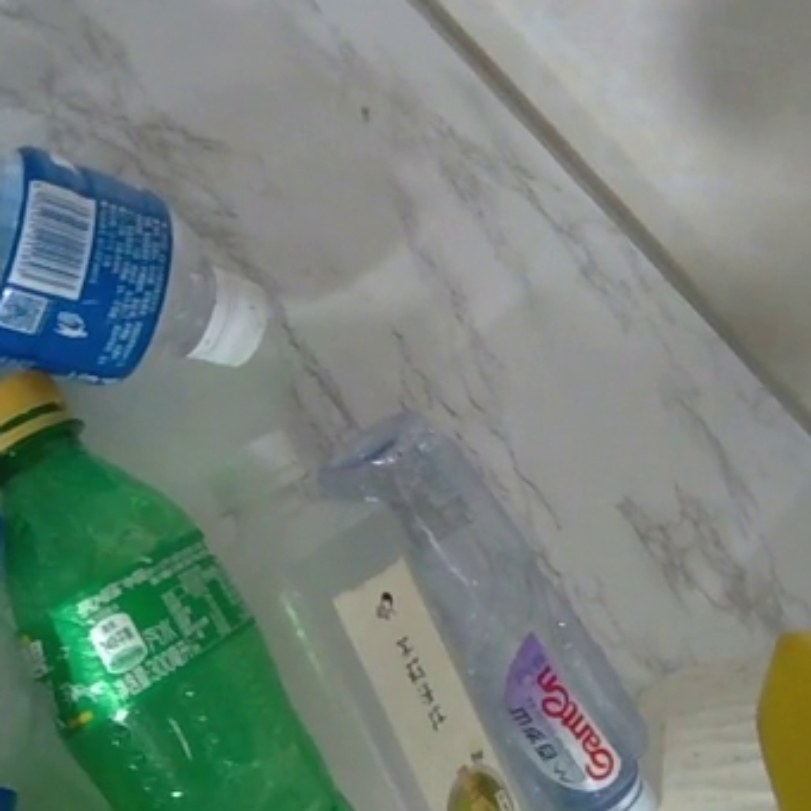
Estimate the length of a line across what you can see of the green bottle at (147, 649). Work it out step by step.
True span ≈ 5.4 cm
Endpoints: (53, 699), (241, 601)
Apparent span = √((241 − 53)² + (699 − 601)²) = 212 px
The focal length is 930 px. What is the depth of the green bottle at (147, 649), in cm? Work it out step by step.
Distance = focal length × true span ÷ apparent span = 930 × 5.4 ÷ 212 = 23.7 cm
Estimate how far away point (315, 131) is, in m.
0.419
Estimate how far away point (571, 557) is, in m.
0.436
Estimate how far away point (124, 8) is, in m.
0.374
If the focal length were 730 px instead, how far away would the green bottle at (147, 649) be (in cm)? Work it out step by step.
Distance = focal length × true span ÷ apparent span = 730 × 5.4 ÷ 212 = 18.6 cm
